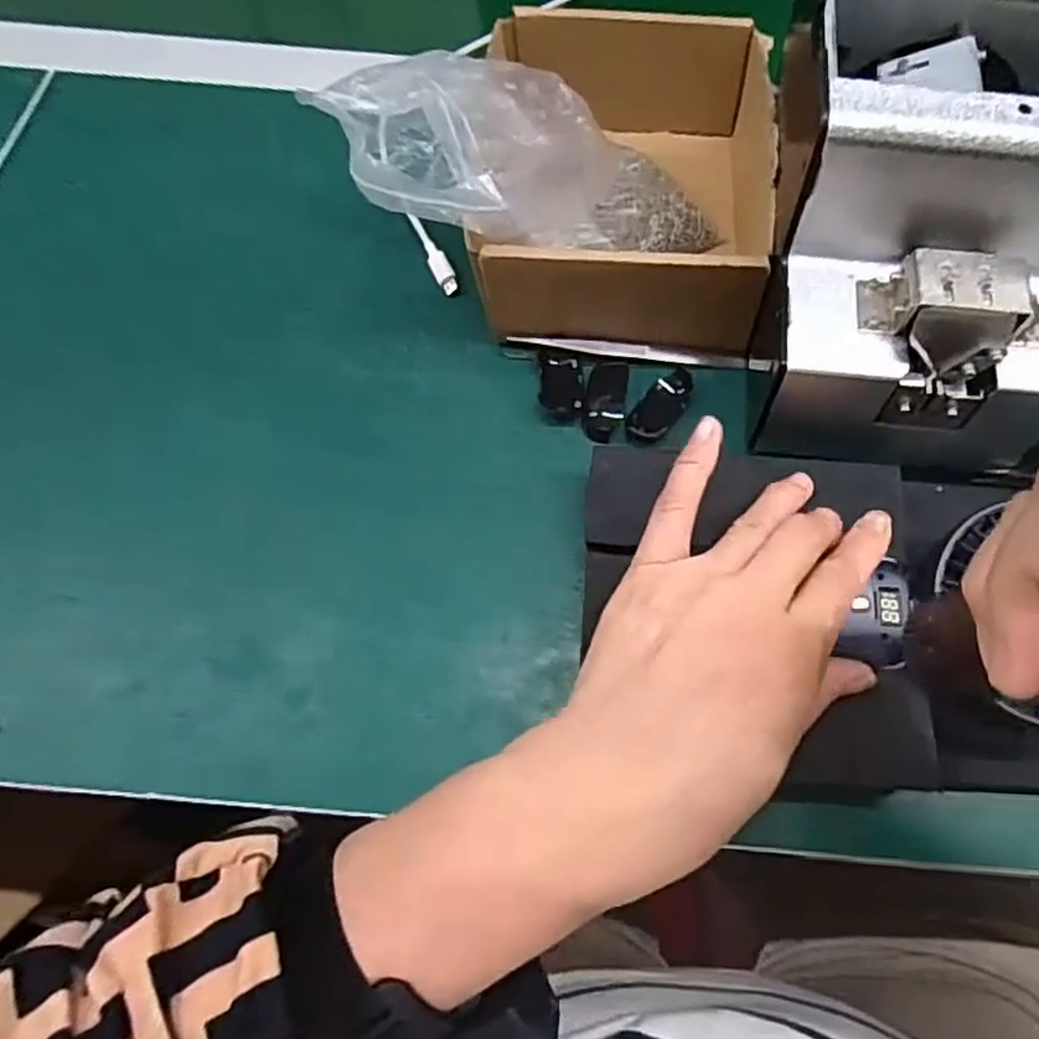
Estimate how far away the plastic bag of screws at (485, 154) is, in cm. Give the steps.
Endpoints: (301, 95), (718, 240)
Actual size ≈ 21.4 cm
Apparent size = sqrt((718 - 301)^2 + (240 - 95)^2) = 441 px
Focal length ≈ 770 px
Distance from the camera = focal length * actual size / apparent size = 770 * 21.4 / 441 = 37.4 cm
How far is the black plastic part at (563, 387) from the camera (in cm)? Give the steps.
Endpoints: (560, 354), (559, 422)
Actual size ≈ 3.4 cm
Apparent size = sqrt((560 - 559)^2 + (422 - 354)^2) = 68 px
Distance from the camera = focal length * actual size / apparent size = 770 * 3.4 / 68 = 38.5 cm
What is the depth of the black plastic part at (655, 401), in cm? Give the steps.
Endpoints: (689, 370), (634, 440)
Actual size ≈ 4.3 cm
Apparent size = sqrt((689 - 634)^2 + (440 - 370)^2) = 89 px
Distance from the camera = focal length * actual size / apparent size = 770 * 4.3 / 89 = 37.2 cm
